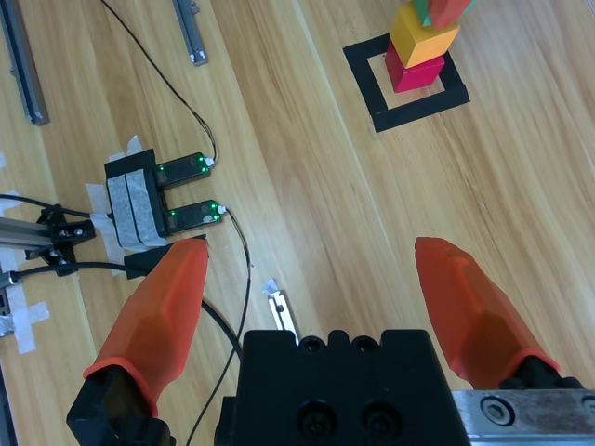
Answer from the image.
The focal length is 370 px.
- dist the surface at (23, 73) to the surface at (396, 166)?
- Approx. 41.2 centimetres.
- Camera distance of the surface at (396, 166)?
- Approx. 37.0 centimetres.
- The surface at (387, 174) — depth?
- Approx. 36.9 centimetres.
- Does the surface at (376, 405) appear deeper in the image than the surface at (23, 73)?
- No.
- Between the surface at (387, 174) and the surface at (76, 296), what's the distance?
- Approx. 34.3 centimetres.
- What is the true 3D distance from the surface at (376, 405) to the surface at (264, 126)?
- Approx. 35.0 centimetres.
